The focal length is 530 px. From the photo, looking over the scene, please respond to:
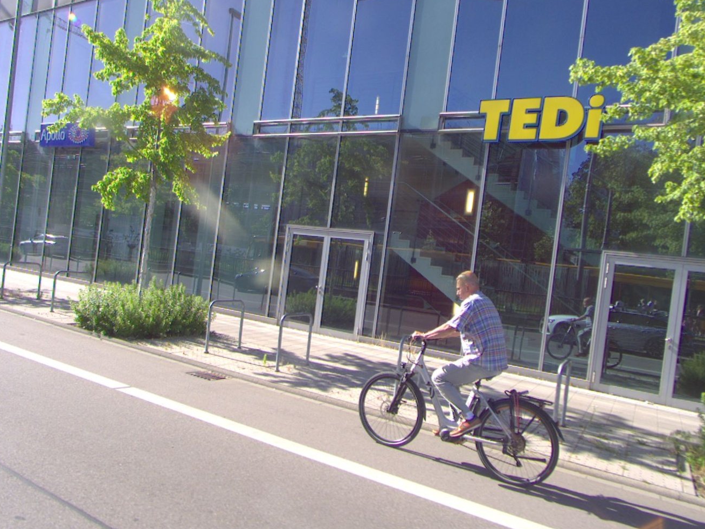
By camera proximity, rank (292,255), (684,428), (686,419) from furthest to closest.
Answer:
(292,255) → (686,419) → (684,428)

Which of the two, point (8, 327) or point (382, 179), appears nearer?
point (8, 327)

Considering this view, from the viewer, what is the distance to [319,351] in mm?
10268

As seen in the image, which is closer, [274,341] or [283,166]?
[274,341]

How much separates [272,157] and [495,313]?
11.9 meters

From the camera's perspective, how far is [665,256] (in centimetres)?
921

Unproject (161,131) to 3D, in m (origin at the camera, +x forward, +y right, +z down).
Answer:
(10.58, -3.83, -2.56)

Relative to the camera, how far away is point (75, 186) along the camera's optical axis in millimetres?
17311

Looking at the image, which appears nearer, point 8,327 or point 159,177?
point 8,327

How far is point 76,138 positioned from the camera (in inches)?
670

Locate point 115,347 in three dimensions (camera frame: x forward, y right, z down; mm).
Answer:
(8531, -3892, 1311)

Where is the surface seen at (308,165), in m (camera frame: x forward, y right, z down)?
(16.27, -1.38, -2.91)

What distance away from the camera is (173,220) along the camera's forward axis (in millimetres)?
14898

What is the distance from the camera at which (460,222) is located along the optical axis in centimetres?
1393

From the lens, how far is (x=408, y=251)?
12.1 meters

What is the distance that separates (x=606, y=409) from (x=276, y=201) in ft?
34.8

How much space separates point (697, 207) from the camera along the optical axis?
265 inches

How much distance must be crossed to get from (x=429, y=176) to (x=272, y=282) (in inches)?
257

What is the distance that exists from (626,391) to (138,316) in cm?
868

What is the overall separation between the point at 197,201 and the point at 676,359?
9560 millimetres

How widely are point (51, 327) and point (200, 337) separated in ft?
8.84

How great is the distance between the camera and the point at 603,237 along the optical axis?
9.65 metres

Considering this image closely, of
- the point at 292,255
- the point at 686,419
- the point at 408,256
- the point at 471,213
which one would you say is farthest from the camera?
the point at 471,213
